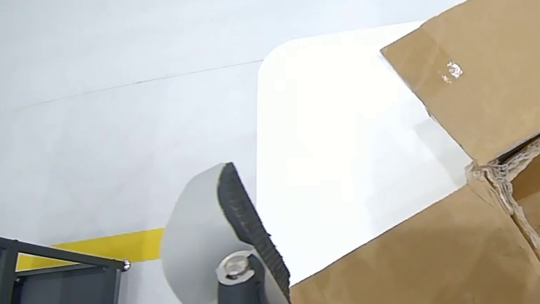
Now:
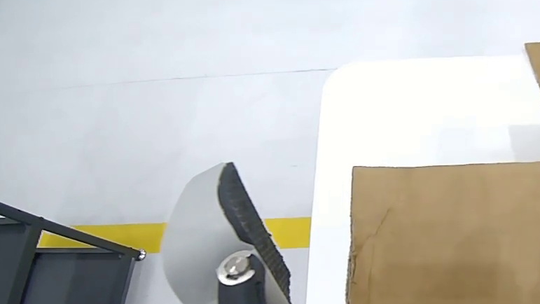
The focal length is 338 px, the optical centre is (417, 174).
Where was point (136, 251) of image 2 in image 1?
[120, 262]
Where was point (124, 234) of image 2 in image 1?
[105, 247]
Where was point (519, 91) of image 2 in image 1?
hidden
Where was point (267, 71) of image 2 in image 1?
[230, 64]
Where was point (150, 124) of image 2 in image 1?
[117, 133]
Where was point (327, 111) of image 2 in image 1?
[264, 96]
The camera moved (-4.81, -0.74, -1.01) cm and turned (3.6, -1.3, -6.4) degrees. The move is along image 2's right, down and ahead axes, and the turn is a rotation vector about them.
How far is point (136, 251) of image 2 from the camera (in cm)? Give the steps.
In image 1: (120, 262)
Lens distortion: too large to triangulate
Estimated depth ≈ 96.2 cm
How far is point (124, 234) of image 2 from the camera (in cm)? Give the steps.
In image 1: (105, 247)
Lens distortion: too large to triangulate
Estimated depth ≈ 101.9 cm
